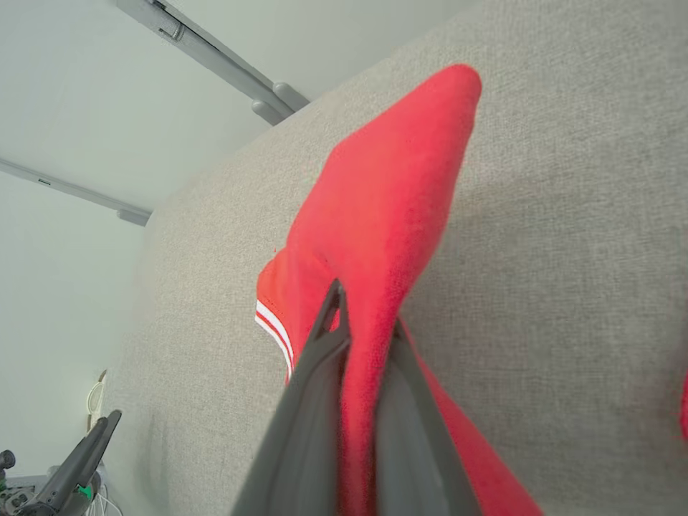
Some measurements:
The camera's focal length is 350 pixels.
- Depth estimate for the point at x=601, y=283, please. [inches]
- About 5.7 in from the camera.
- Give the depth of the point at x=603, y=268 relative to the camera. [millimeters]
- It's 147 mm away.
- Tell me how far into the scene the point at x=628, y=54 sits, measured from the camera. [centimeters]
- I'd say 16.5 cm.
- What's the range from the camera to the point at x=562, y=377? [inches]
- The point at x=562, y=377 sits about 5.9 in away.
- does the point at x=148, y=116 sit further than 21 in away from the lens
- Yes.
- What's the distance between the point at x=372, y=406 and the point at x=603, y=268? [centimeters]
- Estimated: 13.2 cm.
